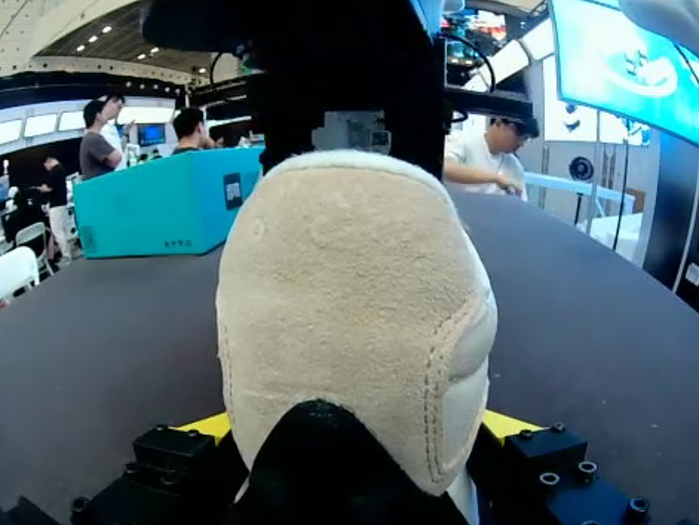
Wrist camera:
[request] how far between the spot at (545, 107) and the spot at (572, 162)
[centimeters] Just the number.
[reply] 160.4
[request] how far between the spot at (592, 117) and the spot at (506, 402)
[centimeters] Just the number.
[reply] 442.4
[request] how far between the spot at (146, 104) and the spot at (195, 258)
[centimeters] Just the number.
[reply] 794.2
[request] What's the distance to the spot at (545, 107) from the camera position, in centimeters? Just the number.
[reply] 378.6
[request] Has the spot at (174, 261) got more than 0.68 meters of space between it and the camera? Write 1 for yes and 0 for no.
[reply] 0
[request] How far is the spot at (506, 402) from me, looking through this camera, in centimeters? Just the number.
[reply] 14.2
